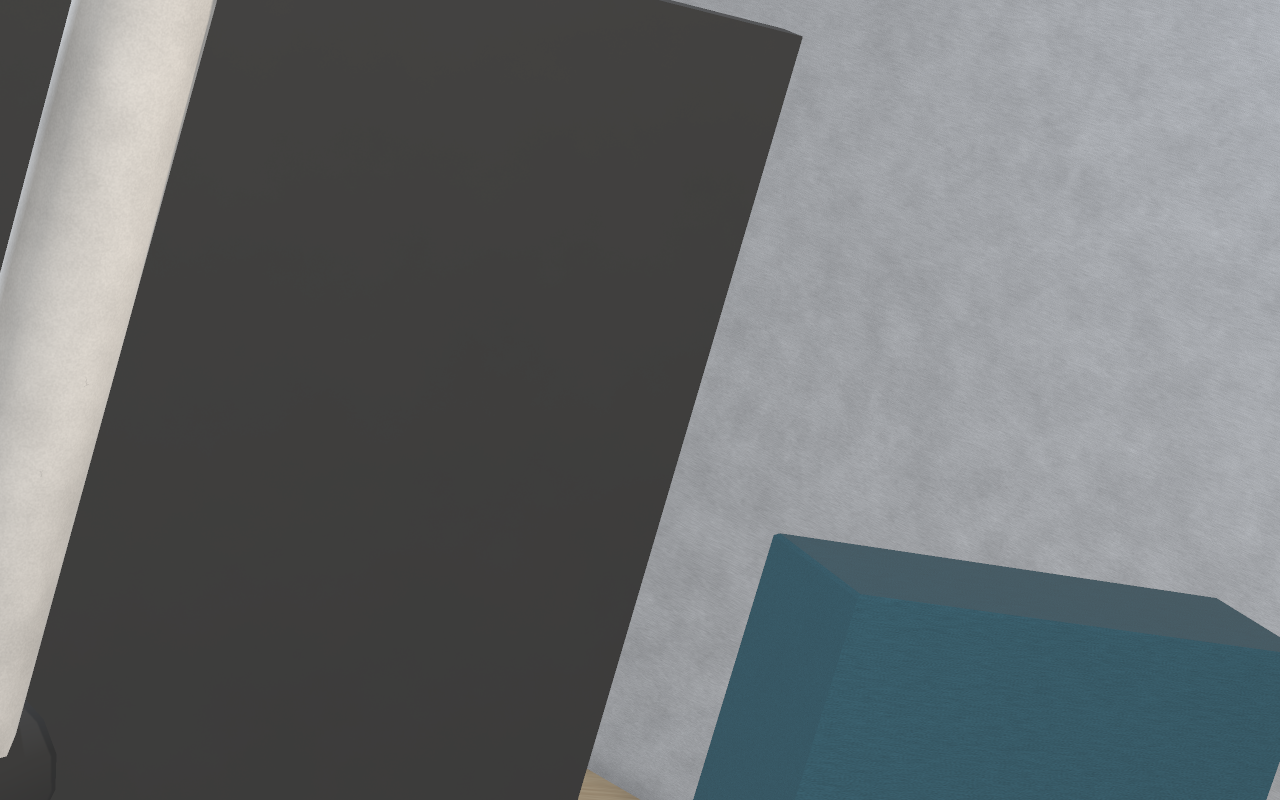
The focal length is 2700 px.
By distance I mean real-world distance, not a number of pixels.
What is the direct line distance between the point at (850,794) and the point at (6,222)?
About 162.6 cm
distance from camera to the point at (1074,541)?
About 329.5 cm
Which is closer to where the photo was taken from, the point at (87,415) or the point at (115,582)?
The point at (87,415)
Is the distance from the camera to the point at (6,222) greater than the distance to the point at (47,443)?
Yes
Estimate the camera's range to the point at (850,794).
About 265.1 cm
